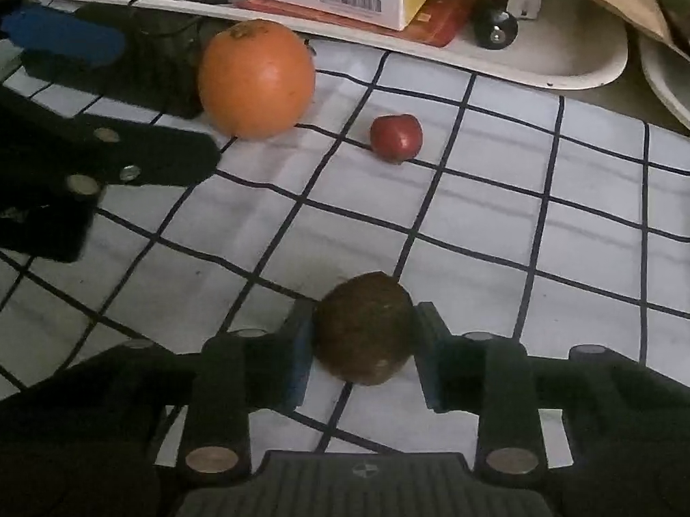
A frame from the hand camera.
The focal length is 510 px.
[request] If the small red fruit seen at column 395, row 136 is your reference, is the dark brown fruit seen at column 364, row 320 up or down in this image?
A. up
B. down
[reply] B
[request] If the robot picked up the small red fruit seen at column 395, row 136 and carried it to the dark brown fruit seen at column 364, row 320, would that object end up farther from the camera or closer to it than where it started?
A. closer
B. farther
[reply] A
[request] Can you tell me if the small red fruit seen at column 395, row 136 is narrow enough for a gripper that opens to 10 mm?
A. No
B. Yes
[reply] A
